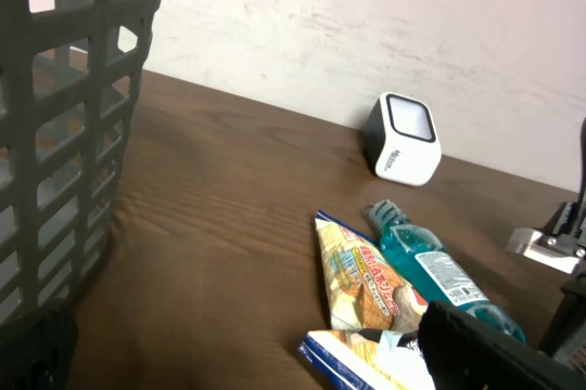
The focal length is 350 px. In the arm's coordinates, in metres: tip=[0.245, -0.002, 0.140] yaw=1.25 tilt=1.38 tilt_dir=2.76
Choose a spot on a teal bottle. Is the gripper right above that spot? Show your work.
Teal bottle: pixel (415, 255)
Spot straight below the gripper: below the image
Offset right in the image ≈ 0.198 m
Offset up in the image ≈ 0.173 m
Image right, in the arm's axes = (cos(yaw), sin(yaw)) = (cos(1.25), sin(1.25)) = (0.315, 0.949)
Image up, in the arm's axes = (-sin(yaw), cos(yaw)) = (-0.949, 0.315)
Move = offset right · image right + offset up · image up = 0.198 · (0.315, 0.949) + 0.173 · (-0.949, 0.315) = (-0.102, 0.242) m
Target = tip + move = (0.245, -0.002) + (-0.102, 0.242) = (0.143, 0.240) m
Length of the move = √((-0.102)² + 0.242²) = 0.263 m
Lined up (within 0.02 m)? 0.263 ≥ 0.02, so no
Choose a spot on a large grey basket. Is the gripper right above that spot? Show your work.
Large grey basket: pixel (15, 113)
Spot straight below the gripper: below the image
Offset right in the image ≈ -0.076 m
Offset up in the image ≈ 0.042 m
Image right, in the arm's axes = (cos(yaw), sin(yaw)) = (cos(1.25), sin(1.25)) = (0.315, 0.949)
Image up, in the arm's axes = (-sin(yaw), cos(yaw)) = (-0.949, 0.315)
Move = offset right · image right + offset up · image up = -0.076 · (0.315, 0.949) + 0.042 · (-0.949, 0.315) = (-0.064, -0.059) m
Target = tip + move = (0.245, -0.002) + (-0.064, -0.059) = (0.181, -0.061) m
Length of the move = √((-0.064)² + (-0.059)²) = 0.087 m
Lined up (within 0.02 m)? 0.087 ≥ 0.02, so no
